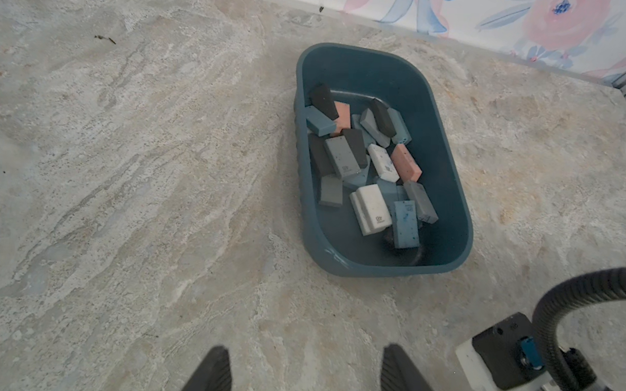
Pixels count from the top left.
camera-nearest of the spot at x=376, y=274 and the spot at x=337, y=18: the spot at x=376, y=274
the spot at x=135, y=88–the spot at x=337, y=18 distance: 12.0 in
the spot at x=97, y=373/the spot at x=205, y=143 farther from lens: the spot at x=205, y=143
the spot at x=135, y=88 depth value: 14.2 in
